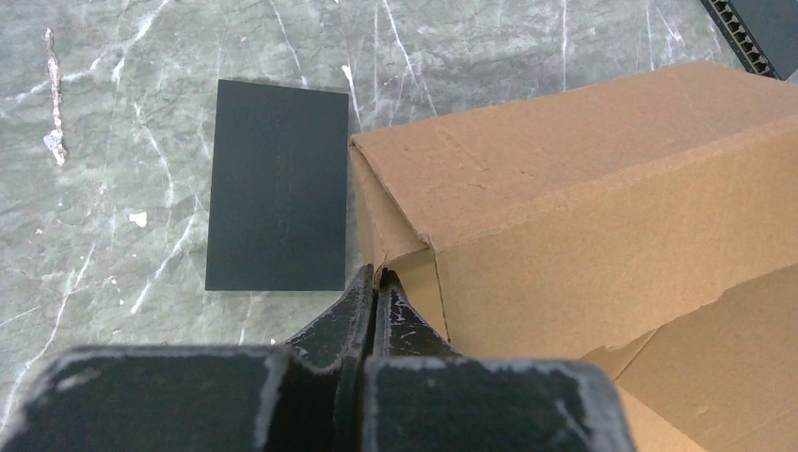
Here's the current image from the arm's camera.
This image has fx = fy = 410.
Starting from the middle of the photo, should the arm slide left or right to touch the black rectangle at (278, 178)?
Left

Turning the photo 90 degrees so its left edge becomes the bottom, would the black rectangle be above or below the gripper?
Below

